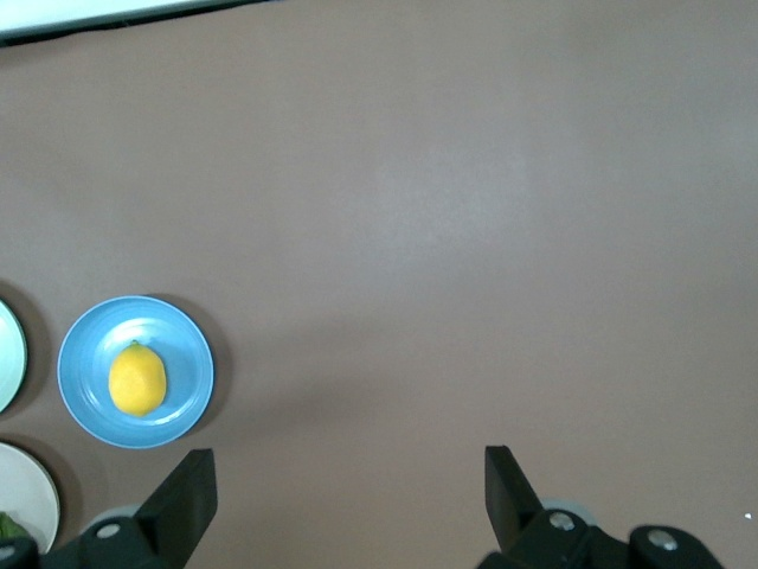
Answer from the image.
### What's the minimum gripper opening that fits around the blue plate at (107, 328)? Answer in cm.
around 19.7 centimetres

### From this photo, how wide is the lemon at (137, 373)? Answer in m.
around 0.076 metres

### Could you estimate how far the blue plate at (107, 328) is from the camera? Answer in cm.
around 59.9 centimetres

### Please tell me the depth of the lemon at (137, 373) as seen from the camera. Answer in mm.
around 551 millimetres

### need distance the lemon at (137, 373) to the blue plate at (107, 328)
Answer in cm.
around 9.6 centimetres

